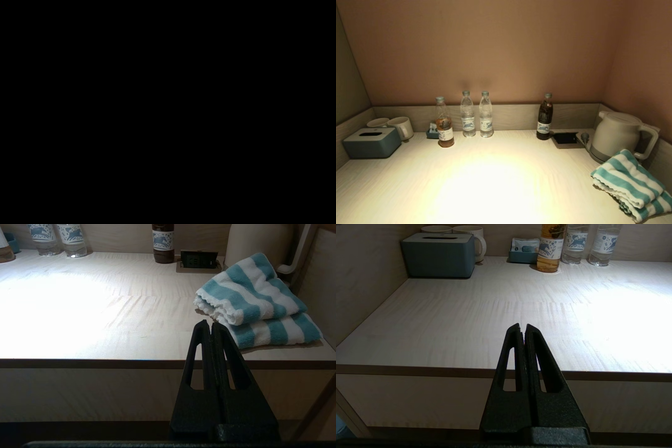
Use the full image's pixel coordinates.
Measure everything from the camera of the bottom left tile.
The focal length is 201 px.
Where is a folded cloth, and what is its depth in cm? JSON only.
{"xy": [254, 302], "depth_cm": 31.7}
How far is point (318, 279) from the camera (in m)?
0.36
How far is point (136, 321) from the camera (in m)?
0.37
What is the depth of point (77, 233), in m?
0.61
